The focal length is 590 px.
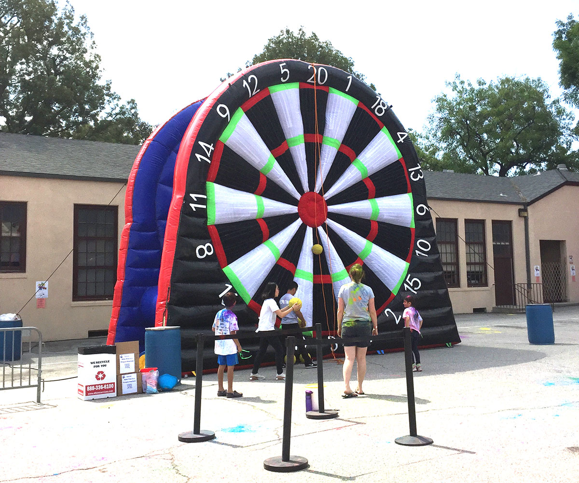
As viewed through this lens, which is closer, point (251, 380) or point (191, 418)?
point (191, 418)

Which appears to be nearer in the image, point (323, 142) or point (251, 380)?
point (251, 380)

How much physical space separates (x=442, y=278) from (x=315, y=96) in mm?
4671

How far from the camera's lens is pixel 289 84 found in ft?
36.9

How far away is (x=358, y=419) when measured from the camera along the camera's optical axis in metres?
6.20

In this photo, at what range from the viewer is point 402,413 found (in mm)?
6352

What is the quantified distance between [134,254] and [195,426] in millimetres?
5871

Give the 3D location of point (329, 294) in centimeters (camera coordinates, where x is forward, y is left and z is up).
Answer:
(1120, -76, -101)

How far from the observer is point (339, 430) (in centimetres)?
572

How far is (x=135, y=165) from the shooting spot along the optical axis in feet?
37.4

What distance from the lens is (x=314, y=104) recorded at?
11.5m

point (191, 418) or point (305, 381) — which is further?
point (305, 381)

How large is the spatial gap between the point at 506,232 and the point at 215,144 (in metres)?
17.4

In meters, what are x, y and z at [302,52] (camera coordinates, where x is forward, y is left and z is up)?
(33.41, -0.73, 10.78)

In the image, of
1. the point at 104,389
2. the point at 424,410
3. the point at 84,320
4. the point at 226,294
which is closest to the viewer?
the point at 424,410

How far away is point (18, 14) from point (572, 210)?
28976 mm

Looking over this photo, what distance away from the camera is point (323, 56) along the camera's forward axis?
110 feet

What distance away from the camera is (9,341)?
12.0m

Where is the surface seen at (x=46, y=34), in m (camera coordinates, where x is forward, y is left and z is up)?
(31.41, 13.03, 11.12)

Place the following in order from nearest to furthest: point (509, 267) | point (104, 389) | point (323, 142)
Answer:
point (104, 389) < point (323, 142) < point (509, 267)

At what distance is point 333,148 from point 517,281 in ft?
49.7

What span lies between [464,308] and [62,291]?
14427 mm

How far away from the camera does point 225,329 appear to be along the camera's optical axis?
26.5 feet
